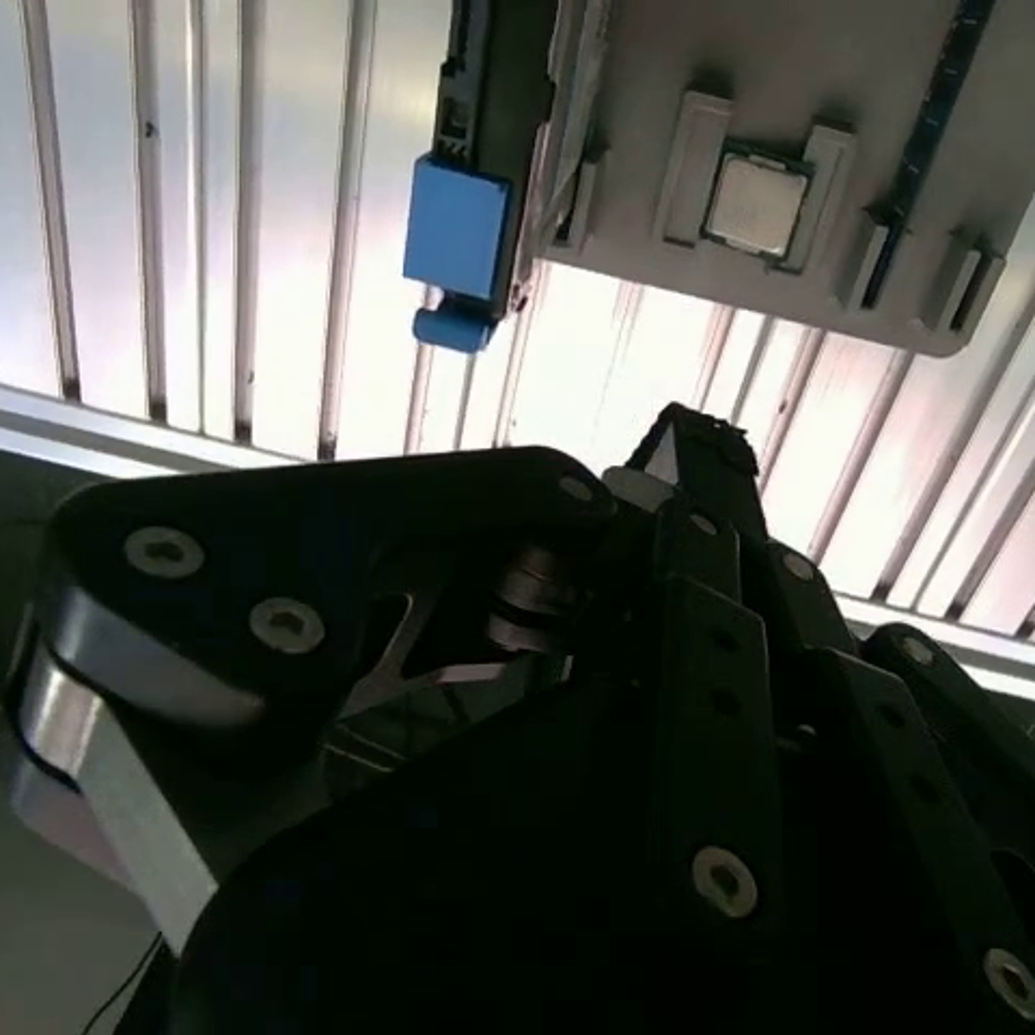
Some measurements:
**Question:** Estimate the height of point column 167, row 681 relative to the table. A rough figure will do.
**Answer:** approx. 305 millimeters

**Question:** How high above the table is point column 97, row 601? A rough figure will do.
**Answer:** approx. 303 millimeters

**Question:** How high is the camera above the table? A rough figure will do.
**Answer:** approx. 354 millimeters

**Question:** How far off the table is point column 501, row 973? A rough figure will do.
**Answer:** approx. 321 millimeters

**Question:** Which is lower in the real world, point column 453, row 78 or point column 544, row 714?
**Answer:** point column 453, row 78

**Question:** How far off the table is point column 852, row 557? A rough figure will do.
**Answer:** approx. 0 millimeters

